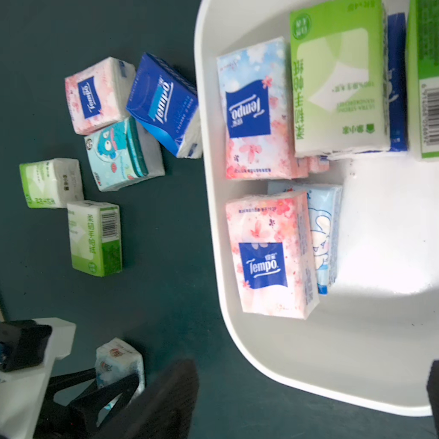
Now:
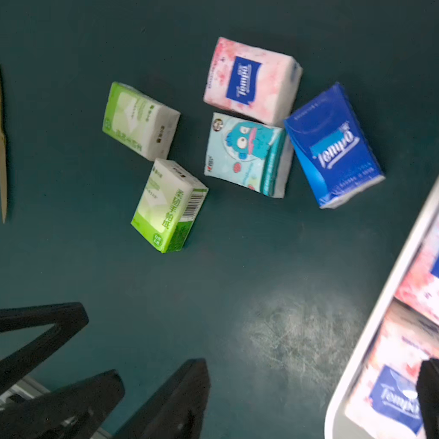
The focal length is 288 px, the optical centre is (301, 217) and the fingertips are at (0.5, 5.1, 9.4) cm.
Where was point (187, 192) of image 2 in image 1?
[96, 214]
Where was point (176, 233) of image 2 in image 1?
[106, 255]
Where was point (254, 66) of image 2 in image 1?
[90, 81]
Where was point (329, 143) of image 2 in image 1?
[157, 101]
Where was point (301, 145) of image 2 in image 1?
[142, 117]
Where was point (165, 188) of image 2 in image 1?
[79, 220]
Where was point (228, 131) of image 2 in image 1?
[97, 144]
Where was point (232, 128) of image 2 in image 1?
[98, 139]
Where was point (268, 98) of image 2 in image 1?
[108, 98]
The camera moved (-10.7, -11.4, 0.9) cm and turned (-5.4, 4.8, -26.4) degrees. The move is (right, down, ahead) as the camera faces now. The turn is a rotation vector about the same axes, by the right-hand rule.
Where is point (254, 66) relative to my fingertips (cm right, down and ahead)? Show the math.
Same point in image 1: (90, 81)
Lens distortion: small
Corrected for the turn = (90, 81) rotated by (5.4, -4.8, 26.4) degrees = (137, -61)
Disparity in y = -61 - 66 = -127 px
Pixels from centre = -61 - 217 = -278 px
Depth = (focal length × move down - pixels from centre × move ahead) / disparity = (288 × (-11.4) - (-278) × 0.9) / (-127) = (-3283.2 - (-250.2)) / (-127) = -3033 / (-127) = 23.9 cm
Right of the camera ≈ -3.9 cm
Down from the camera ≈ -11.7 cm
From the fingertips = (right, down, depth) - fingertips = (-3.9, -11.7, 23.9) - (0.5, 5.1, 9.4) = (-4.4, -16.8, 14.5) cm
Between the fingers? no
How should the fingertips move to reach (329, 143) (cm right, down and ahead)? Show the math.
Same point in image 1: (157, 101)
Lens distortion: small
Corrected for the turn = (157, 101) rotated by (5.4, -4.8, 26.4) degrees = (198, 0)
Disparity in y = 0 - 143 = -143 px
Pixels from centre = 0 - 217 = -217 px
Depth = (focal length × move down - pixels from centre × move ahead) / disparity = (288 × (-11.4) - (-217) × 0.9) / (-143) = (-3283.2 - (-195.3)) / (-143) = -3087.9 / (-143) = 21.6 cm
Right of the camera ≈ 2.1 cm
Down from the camera ≈ -5.2 cm
From the fingertips = (right, down, depth) - fingertips = (2.1, -5.2, 21.6) - (0.5, 5.1, 9.4) = (1.6, -10.3, 12.2) cm
Between the fingers? no
